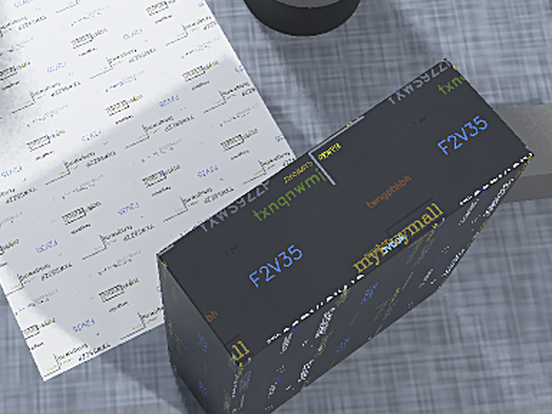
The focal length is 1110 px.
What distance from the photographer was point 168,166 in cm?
73.6

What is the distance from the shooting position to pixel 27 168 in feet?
2.395

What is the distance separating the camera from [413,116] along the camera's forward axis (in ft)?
1.694

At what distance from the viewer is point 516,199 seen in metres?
0.739

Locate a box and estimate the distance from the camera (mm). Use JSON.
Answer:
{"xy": [333, 247], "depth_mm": 492}

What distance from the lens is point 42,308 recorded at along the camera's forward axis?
0.698 meters

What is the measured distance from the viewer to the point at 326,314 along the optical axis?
0.506 meters

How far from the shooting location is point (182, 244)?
0.488 m

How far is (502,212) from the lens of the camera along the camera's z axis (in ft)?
2.428
